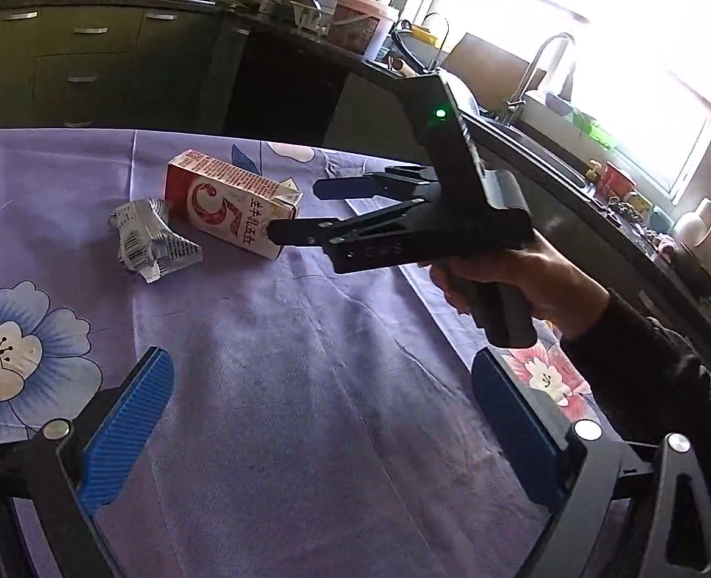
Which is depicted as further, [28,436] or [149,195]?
[149,195]

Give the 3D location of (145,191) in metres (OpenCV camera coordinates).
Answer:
(-0.192, -0.086, 0.297)

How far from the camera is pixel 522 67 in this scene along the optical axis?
1159 millimetres

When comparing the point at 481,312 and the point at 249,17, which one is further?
the point at 249,17

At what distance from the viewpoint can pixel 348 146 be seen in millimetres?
1144

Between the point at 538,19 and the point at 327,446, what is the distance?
1678mm

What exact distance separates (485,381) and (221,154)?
36.2 centimetres

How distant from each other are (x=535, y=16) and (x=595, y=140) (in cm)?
58.7

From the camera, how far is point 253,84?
4.363ft

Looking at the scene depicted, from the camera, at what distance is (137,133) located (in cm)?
32.7

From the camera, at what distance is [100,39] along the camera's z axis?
1016 mm

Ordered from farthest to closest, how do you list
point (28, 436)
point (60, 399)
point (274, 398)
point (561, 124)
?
1. point (561, 124)
2. point (274, 398)
3. point (60, 399)
4. point (28, 436)

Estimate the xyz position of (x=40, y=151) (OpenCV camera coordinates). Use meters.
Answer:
(-0.310, -0.129, 0.254)

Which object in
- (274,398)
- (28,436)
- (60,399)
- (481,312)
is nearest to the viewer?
(28,436)

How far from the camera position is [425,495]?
209 mm

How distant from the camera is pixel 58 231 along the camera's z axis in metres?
0.22

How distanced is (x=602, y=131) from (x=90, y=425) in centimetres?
153.4

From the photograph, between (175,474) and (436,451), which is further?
(436,451)

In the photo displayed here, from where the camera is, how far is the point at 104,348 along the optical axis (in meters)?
0.19

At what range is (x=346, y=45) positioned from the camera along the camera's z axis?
3.586ft

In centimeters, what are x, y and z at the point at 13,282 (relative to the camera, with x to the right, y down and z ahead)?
(-23.1, 0.4, 17.7)

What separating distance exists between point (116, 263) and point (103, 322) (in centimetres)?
5.5

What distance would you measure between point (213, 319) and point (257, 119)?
1376mm
